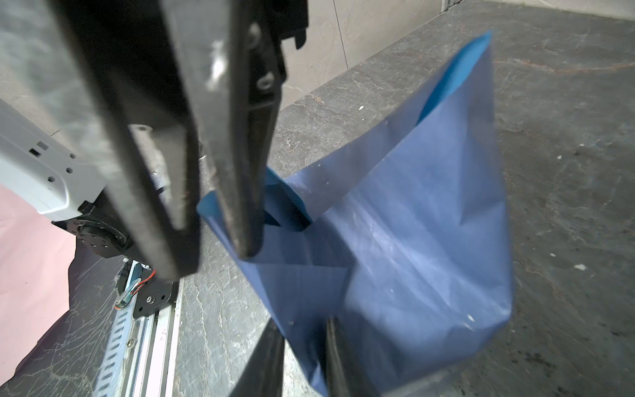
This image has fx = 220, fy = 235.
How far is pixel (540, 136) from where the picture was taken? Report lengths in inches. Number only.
10.0
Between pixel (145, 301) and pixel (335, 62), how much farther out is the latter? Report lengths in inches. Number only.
9.3
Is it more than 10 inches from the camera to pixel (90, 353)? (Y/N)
Y
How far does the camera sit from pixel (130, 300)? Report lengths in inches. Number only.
13.9
